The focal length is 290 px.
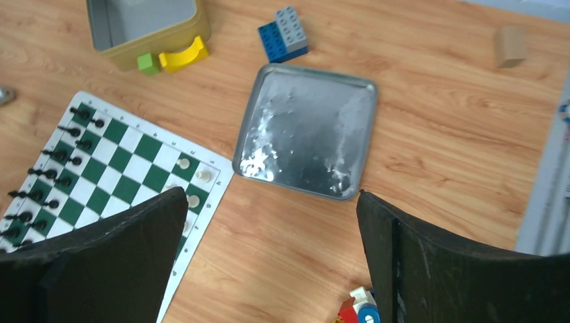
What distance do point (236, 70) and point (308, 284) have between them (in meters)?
0.345

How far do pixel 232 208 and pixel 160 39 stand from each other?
292 millimetres

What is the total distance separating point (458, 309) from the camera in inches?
2.55

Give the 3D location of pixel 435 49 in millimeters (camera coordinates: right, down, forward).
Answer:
(231, -166, 430)

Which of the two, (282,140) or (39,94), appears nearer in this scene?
(282,140)

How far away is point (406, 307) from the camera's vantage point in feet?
0.288

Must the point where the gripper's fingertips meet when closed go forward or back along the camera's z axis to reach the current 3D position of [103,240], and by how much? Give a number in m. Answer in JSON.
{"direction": "back", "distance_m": 0.067}

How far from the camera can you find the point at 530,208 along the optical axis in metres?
0.378

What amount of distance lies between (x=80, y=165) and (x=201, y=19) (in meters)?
0.315

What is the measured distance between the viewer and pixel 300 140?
0.431 meters

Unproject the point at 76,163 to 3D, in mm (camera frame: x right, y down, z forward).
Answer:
(-344, 6, 479)

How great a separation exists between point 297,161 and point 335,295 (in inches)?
7.52

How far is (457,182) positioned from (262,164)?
0.894ft

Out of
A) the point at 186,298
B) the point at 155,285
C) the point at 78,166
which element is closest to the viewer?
the point at 155,285

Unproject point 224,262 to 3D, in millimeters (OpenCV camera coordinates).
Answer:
(-83, 148, 416)

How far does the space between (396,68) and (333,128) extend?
5.26 inches

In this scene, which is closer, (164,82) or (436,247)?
(436,247)

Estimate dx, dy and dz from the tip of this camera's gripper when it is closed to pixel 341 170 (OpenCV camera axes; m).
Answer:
(0.090, -0.003, 0.264)

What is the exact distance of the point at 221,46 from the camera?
48.8cm

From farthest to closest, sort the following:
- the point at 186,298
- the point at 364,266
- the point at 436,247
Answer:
1. the point at 186,298
2. the point at 364,266
3. the point at 436,247

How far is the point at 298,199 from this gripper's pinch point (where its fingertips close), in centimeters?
27.3

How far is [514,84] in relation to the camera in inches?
15.89

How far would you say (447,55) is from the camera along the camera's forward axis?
426mm

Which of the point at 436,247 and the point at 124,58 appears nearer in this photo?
the point at 436,247

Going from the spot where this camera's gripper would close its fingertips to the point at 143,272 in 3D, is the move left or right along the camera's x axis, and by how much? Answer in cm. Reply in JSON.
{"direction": "left", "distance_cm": 4.3}

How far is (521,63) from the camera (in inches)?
16.05

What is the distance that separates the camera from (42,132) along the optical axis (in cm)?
51.0
